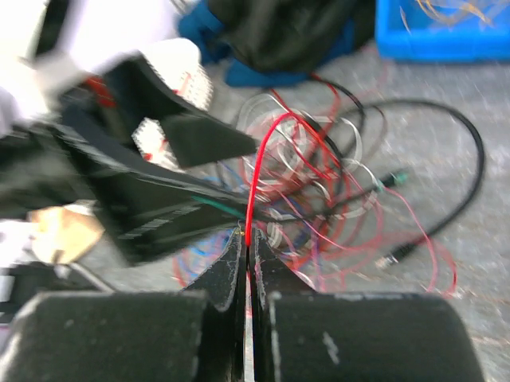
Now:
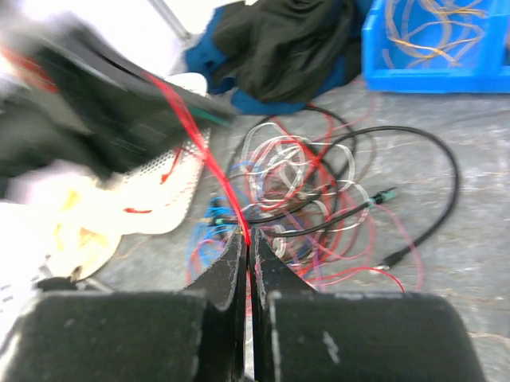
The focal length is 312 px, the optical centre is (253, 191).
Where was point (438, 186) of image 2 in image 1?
[458, 168]
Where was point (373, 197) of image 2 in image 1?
[382, 180]
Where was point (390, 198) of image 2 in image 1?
[401, 181]
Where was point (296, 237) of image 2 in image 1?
[292, 224]
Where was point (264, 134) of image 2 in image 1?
[261, 107]
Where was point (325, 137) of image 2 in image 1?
[329, 111]
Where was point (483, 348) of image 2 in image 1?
[507, 358]
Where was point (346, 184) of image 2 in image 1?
[352, 165]
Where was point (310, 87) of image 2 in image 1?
[314, 54]
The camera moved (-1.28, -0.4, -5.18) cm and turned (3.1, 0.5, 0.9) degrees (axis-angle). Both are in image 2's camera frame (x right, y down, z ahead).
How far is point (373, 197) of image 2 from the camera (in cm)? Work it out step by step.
Match in image 1: (382, 180)
Lens distortion: small
With the camera's turn undone = (382, 180) rotated by (-3.1, -0.5, -0.9) degrees = (379, 195)
Shift in x = 379 - 373 = 6 px, too small to triangulate
Depth by eye ~ 42.1 cm
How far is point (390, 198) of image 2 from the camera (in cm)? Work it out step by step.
Match in image 1: (401, 181)
Lens distortion: small
With the camera's turn undone = (401, 181) rotated by (-3.1, -0.5, -0.9) degrees = (398, 196)
Shift in x = 398 - 390 = 8 px, too small to triangulate
Depth by eye ~ 42.3 cm
